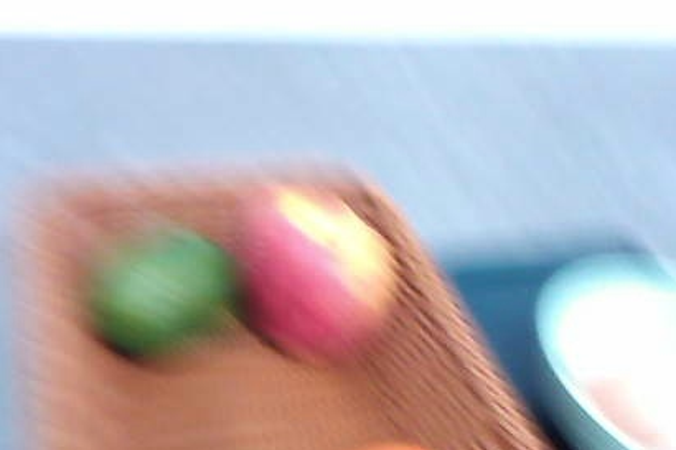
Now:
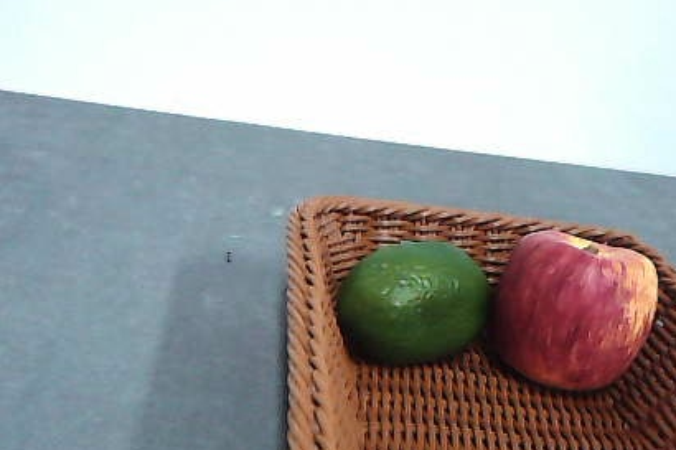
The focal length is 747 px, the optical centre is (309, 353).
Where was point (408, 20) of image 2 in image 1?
out of view
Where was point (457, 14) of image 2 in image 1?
out of view
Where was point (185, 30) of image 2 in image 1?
out of view
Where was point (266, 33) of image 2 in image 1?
out of view
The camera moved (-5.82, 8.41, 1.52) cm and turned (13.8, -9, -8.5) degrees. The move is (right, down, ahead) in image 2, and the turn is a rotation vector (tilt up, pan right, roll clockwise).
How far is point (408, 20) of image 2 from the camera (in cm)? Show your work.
Same point in image 1: out of view, so can't triangulate
Depth ≈ 65.8 cm
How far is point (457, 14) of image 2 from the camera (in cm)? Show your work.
Same point in image 1: out of view, so can't triangulate
Depth ≈ 65.5 cm
